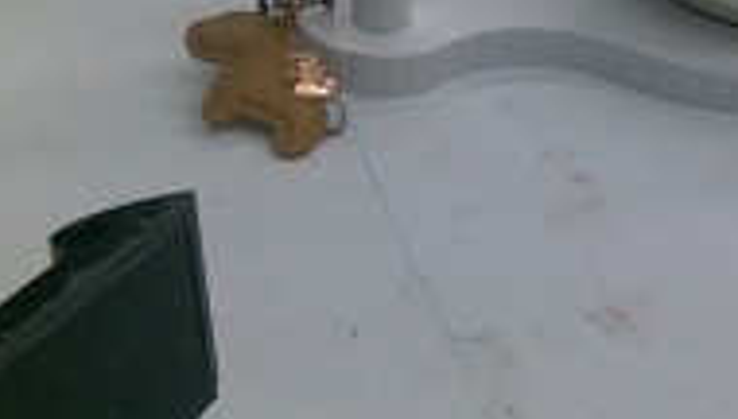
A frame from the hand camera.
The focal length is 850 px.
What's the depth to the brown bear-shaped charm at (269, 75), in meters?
From where the picture was taken, the brown bear-shaped charm at (269, 75) is about 0.268 meters away.
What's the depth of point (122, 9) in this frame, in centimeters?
Point (122, 9) is at a depth of 31.6 centimeters.
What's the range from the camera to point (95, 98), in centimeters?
In this image, the depth of point (95, 98) is roughly 27.7 centimeters.
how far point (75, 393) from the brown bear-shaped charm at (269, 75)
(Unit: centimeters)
The distance of point (75, 393) from the brown bear-shaped charm at (269, 75) is about 20.7 centimeters.
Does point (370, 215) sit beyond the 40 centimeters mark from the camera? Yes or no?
no
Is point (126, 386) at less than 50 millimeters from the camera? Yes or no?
no
